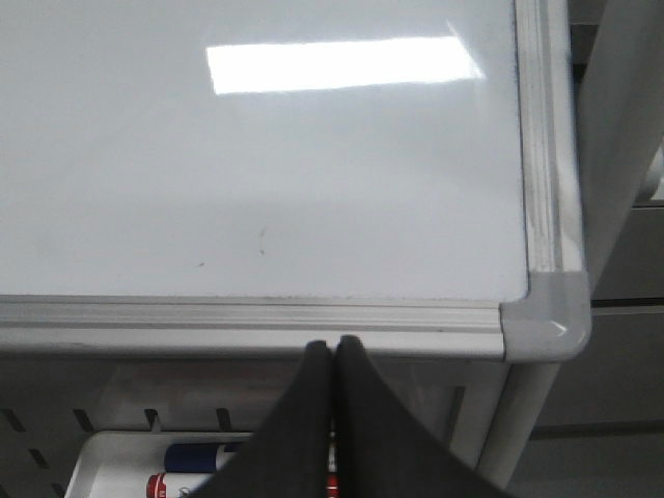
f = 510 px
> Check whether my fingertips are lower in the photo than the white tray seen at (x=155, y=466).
No
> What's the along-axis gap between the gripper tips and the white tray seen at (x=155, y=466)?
About 13.5 cm
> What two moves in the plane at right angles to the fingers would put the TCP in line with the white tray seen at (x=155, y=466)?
Left: 10.4 cm; down: 15.8 cm
